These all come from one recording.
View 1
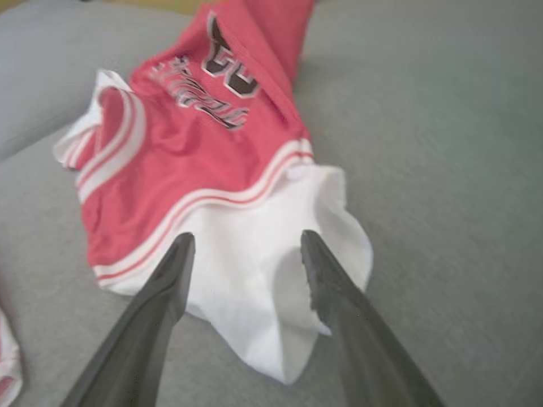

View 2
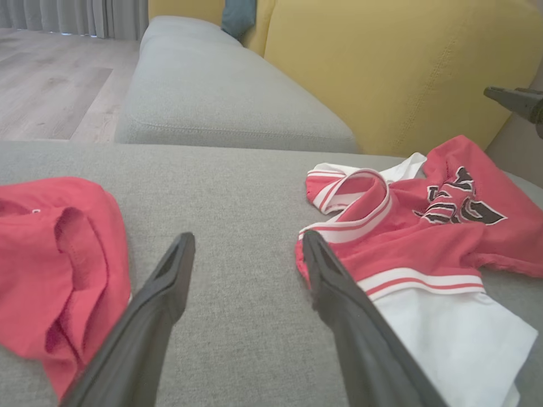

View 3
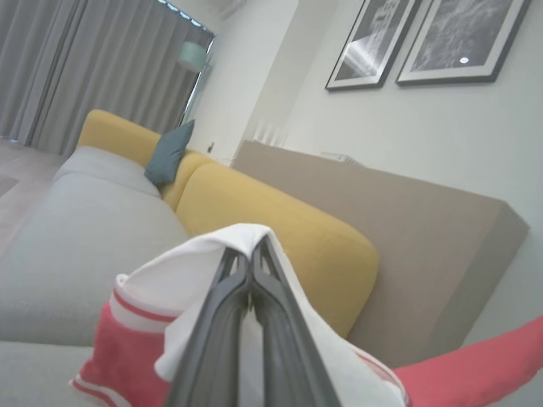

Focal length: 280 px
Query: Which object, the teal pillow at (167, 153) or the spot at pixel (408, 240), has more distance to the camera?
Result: The teal pillow at (167, 153).
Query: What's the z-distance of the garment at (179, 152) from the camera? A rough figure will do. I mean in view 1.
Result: 21 centimeters.
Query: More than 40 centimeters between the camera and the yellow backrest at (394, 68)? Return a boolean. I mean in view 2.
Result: True
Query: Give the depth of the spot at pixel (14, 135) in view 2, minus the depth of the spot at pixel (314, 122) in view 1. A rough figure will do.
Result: 74 centimeters.
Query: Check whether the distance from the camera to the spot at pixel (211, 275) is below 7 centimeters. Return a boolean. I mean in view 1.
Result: False
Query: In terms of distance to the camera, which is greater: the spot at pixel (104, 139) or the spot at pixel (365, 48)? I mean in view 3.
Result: The spot at pixel (104, 139).
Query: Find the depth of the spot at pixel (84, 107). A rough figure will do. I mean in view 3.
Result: 296 centimeters.
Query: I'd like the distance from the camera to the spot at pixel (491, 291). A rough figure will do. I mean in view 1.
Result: 15 centimeters.
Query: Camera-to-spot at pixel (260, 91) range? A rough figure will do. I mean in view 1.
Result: 23 centimeters.
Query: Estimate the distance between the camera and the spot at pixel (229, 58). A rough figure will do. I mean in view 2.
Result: 102 centimeters.
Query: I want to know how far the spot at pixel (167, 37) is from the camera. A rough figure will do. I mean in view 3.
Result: 324 centimeters.
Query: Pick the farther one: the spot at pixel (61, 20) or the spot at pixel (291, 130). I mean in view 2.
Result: The spot at pixel (61, 20).
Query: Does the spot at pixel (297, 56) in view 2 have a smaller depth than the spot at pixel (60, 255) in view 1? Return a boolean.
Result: False
